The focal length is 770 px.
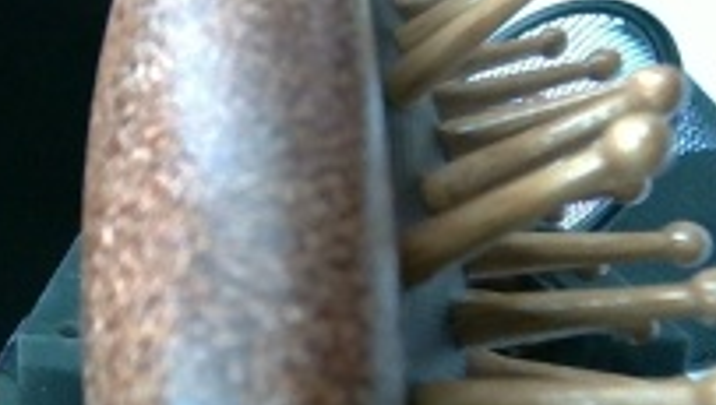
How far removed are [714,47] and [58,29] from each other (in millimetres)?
1200

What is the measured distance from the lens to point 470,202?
0.071 metres

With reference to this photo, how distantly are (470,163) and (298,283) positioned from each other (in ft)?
0.093

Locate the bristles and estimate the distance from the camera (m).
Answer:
(566, 258), 0.081 m

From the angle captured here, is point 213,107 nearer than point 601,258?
Yes

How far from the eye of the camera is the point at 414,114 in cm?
8.1

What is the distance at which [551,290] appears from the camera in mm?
78

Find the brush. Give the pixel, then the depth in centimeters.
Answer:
(248, 237), 5.4 centimeters

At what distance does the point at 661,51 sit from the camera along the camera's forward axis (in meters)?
0.212

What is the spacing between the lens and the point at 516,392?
6.6 centimetres

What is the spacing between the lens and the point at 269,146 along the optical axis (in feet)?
0.184

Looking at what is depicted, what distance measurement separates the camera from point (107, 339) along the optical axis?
0.056 meters

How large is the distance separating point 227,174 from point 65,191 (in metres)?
1.333

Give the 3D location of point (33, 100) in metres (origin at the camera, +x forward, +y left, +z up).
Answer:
(1.253, 0.555, 0.176)

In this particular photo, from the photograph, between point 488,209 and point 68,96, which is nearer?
point 488,209

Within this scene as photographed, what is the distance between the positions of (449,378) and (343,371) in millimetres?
17

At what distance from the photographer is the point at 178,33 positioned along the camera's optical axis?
0.060 meters

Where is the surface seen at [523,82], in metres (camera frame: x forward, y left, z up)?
(0.089, -0.018, 0.013)

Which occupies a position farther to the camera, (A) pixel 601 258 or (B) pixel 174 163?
(A) pixel 601 258
